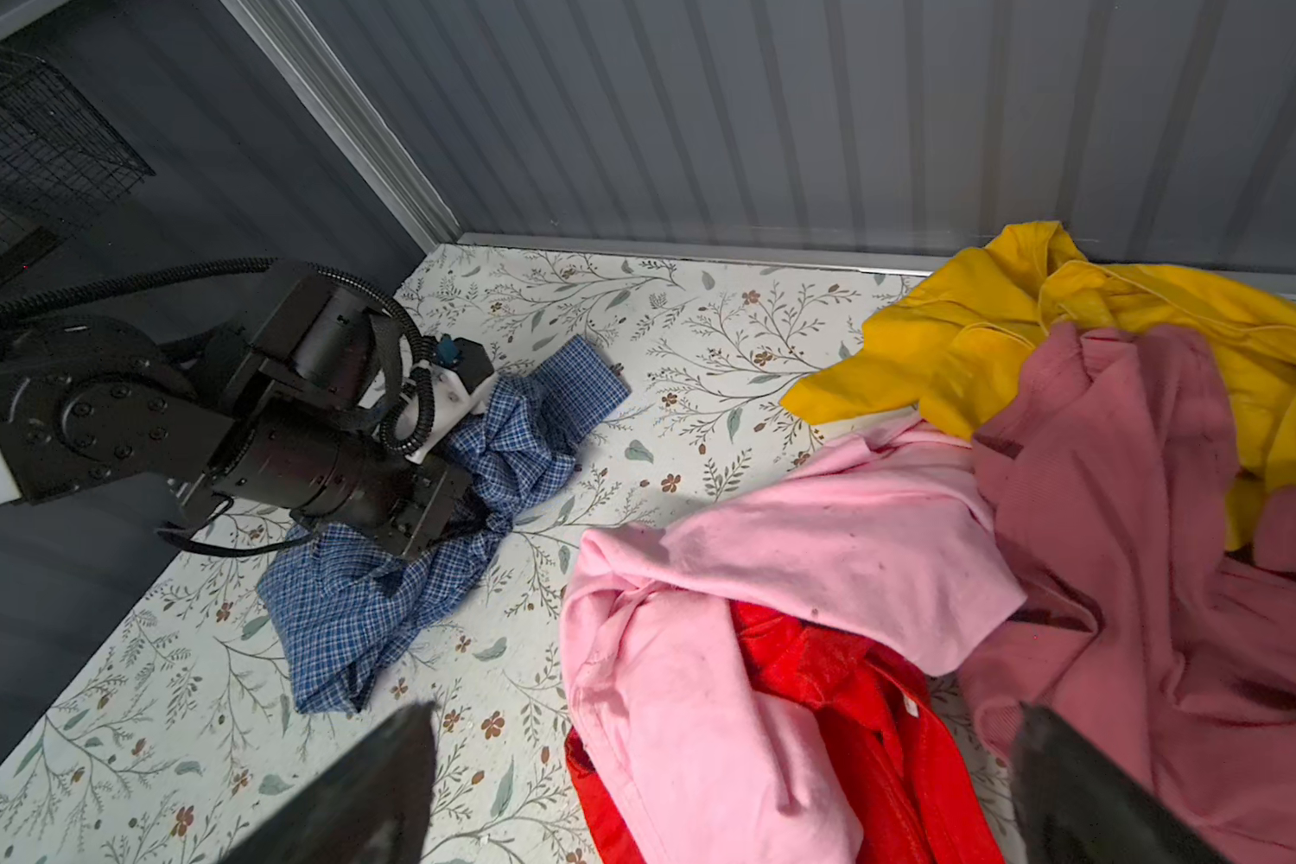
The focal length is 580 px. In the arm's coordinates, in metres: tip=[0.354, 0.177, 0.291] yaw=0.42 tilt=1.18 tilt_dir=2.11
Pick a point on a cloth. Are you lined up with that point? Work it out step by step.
Cloth: pixel (356, 609)
Spot straight below the gripper: (856, 851)
Offset right in the picture ≈ -0.330 m
Offset up in the picture ≈ 0.139 m
Picture right, in the arm's axes = (cos(yaw), sin(yaw)) = (cos(0.42), sin(0.42)) = (0.913, 0.408)
Picture up, in the arm's axes = (-sin(yaw), cos(yaw)) = (-0.408, 0.913)
Move = offset right × picture right + offset up × picture up = -0.330 × (0.913, 0.408) + 0.139 × (-0.408, 0.913) = (-0.358, -0.008) m
Target = tip + move = (0.354, 0.177) + (-0.358, -0.008) = (-0.004, 0.169) m
Distance to move = √((-0.358)² + (-0.008)²) = 0.358 m
Lined up (within 0.02 m)? 0.358 ≥ 0.02, so no
